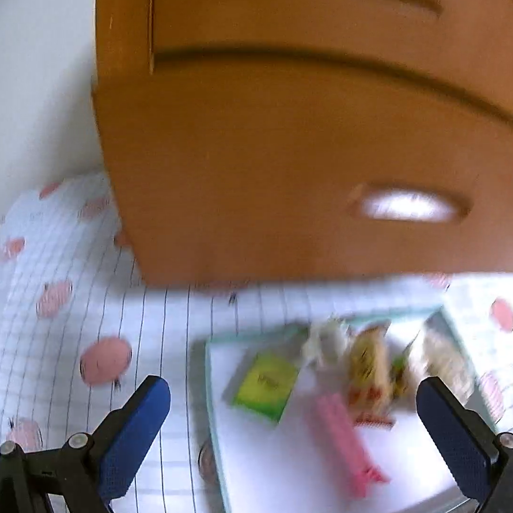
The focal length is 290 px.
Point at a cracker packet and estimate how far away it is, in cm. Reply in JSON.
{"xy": [369, 373], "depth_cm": 26.1}
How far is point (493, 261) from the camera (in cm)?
24.0
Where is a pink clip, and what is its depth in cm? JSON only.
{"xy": [348, 444], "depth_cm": 23.7}
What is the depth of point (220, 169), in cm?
13.8
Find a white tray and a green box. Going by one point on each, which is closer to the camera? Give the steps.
White tray: at (317, 500), depth ≈ 21.9 cm
Green box: at (265, 387), depth ≈ 26.3 cm
Comparison: 21.9 < 26.3
Closer to the camera: white tray
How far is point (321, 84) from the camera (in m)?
0.109
